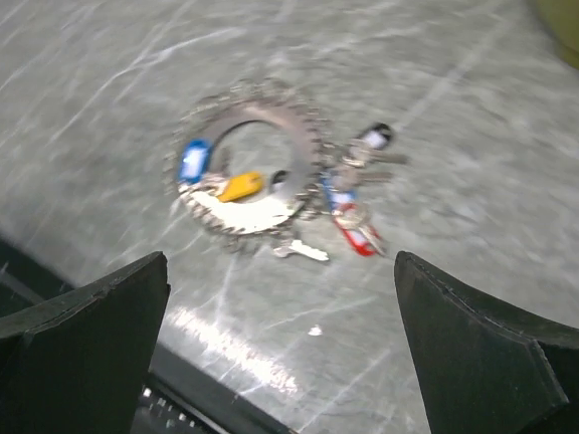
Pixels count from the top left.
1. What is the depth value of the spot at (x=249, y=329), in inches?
12.9 inches.
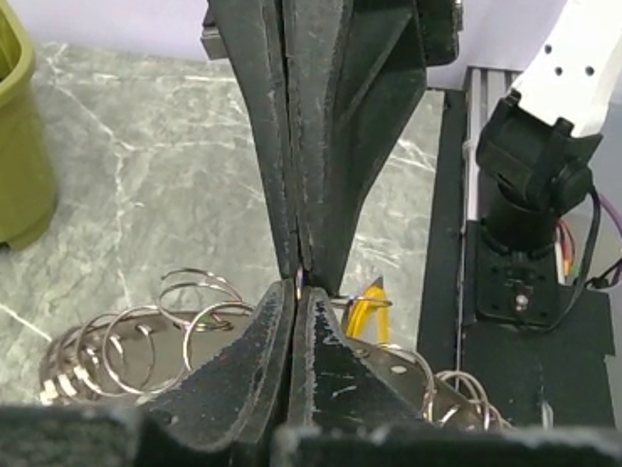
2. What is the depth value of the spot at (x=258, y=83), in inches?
5.7 inches.
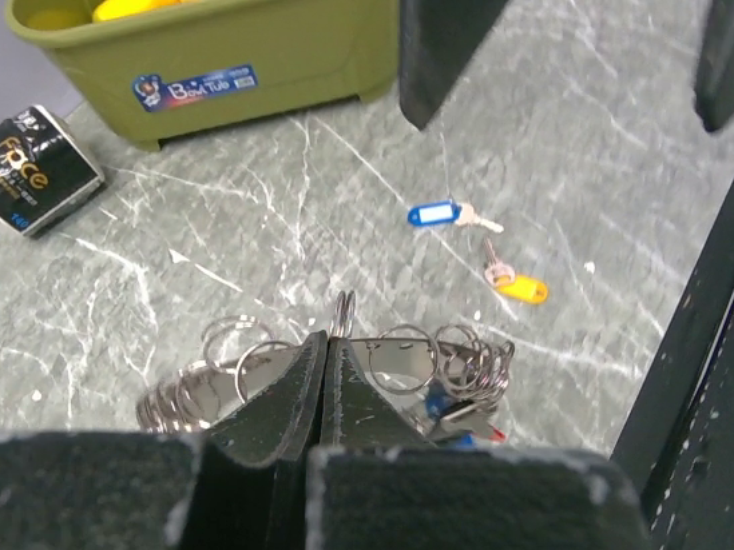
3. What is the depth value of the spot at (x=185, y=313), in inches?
19.0 inches.
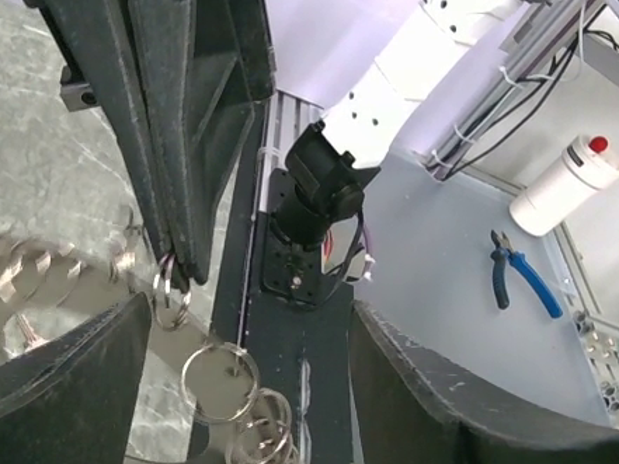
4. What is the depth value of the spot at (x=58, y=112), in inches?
23.9 inches.
